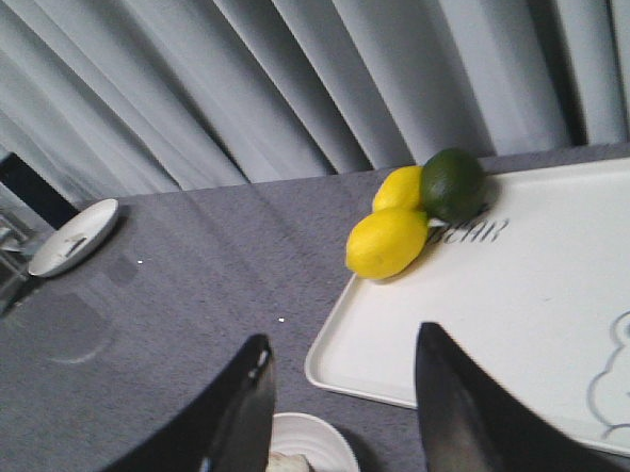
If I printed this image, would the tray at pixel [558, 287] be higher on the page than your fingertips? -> Yes.
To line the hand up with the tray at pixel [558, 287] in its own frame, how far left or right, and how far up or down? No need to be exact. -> 171 mm right, then 124 mm down.
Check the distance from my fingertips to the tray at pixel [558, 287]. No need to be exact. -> ~351 mm.
